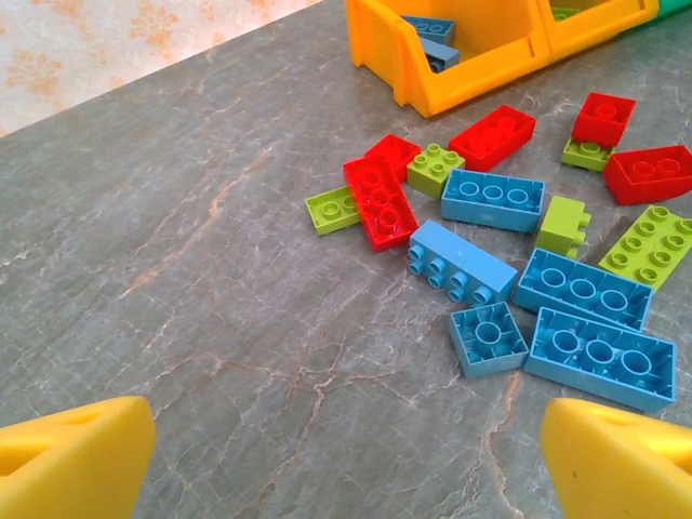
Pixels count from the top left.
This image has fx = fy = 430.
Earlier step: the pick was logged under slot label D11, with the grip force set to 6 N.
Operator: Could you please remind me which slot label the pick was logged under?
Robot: Slot label D11.
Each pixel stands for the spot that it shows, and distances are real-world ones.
Operator: Please give distance of the point at column 440, row 433 from the point at column 336, row 316. A rough figure will do. Reply in plain English.
Robot: Estimated: 0.09 meters.
Operator: Please report the distance between the lens and the point at column 336, row 316. A rough figure will do. Reply in plain English.
Robot: I'd say 0.27 meters.
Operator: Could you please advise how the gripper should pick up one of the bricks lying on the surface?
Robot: Grip it gently by two opposite sides, keeping clear of the neighbouring bricks, and lift it straight up.
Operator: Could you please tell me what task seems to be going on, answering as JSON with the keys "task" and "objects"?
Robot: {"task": "apparently picking up toy bricks and sorting them into bins", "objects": ["toy bricks", "bins"]}
Operator: how far away is the loose legos at column 463, row 263 from the point at column 490, row 140
A rough figure will do. Reply in plain English.
Robot: 0.13 meters or so.
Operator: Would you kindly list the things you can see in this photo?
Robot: There are red, blue and green toy bricks, orange-yellow bins with some bricks inside, part of a green object beside them, yellow gripper fingers, a grey marbled surface and a floral-patterned backdrop.
